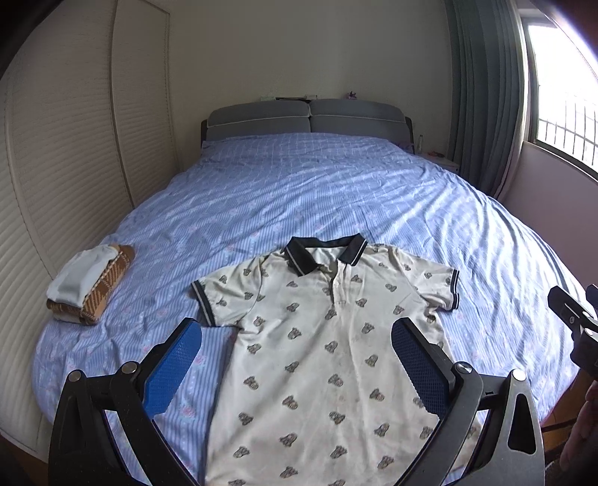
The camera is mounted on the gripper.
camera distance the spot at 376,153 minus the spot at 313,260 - 35 inches
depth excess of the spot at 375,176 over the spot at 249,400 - 26 inches
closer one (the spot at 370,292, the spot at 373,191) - The spot at 370,292
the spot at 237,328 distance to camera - 14 inches
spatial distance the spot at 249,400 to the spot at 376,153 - 59 inches
